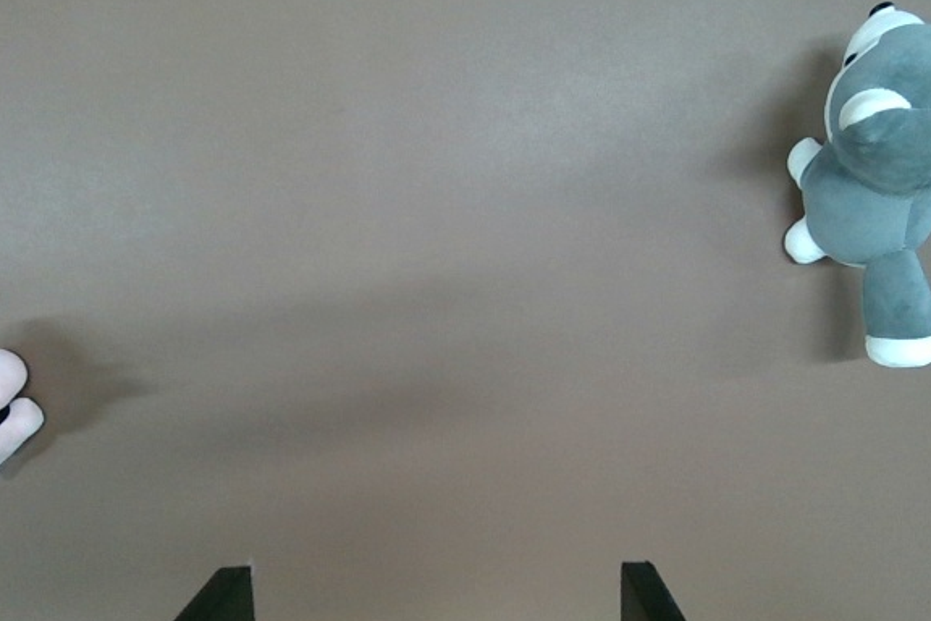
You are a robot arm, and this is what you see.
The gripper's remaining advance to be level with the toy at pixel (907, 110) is 27.1cm.
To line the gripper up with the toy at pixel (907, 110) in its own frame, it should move 30.0cm right and 18.7cm up.
